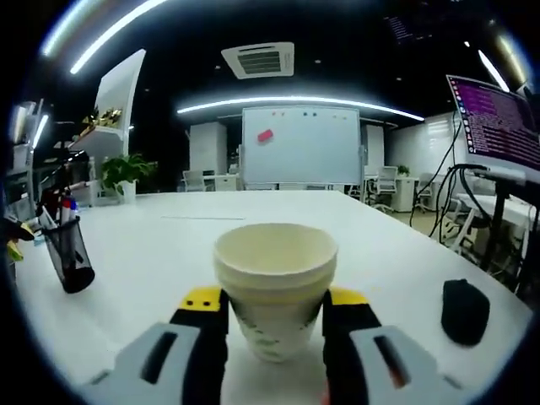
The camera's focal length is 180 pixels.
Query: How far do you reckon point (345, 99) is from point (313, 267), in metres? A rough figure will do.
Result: 4.71
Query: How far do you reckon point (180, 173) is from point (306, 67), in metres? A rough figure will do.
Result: 4.78
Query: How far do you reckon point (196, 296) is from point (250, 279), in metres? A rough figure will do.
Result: 0.04
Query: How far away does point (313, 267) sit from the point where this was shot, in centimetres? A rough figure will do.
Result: 7
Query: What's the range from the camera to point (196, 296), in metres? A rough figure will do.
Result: 0.08
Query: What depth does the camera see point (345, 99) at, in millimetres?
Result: 3625
